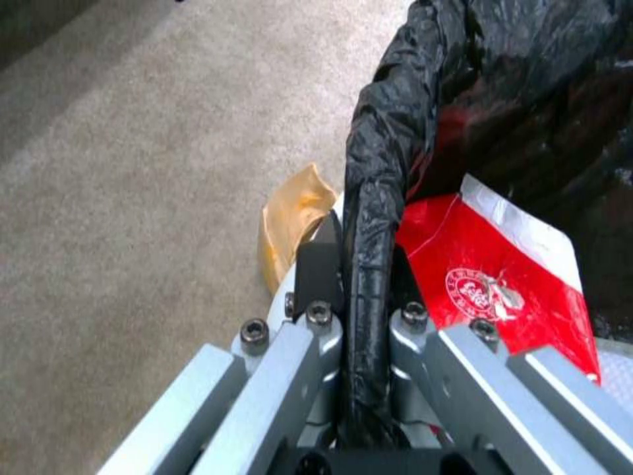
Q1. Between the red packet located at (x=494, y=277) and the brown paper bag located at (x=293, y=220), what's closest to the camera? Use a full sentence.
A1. Of the red packet located at (x=494, y=277) and the brown paper bag located at (x=293, y=220), the one in front from the camera's view is the red packet.

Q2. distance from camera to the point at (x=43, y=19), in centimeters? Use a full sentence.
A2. In this image, the depth of the point at (x=43, y=19) is roughly 61.7 centimeters.

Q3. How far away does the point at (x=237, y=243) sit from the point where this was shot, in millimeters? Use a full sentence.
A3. From where the picture was taken, the point at (x=237, y=243) is about 501 millimeters away.

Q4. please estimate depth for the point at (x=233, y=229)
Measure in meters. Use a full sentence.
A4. The range from the camera to the point at (x=233, y=229) is 0.509 meters.

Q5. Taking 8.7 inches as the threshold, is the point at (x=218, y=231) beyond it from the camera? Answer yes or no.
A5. yes

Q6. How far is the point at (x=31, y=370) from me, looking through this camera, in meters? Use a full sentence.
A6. In this image, the depth of the point at (x=31, y=370) is roughly 0.381 meters.

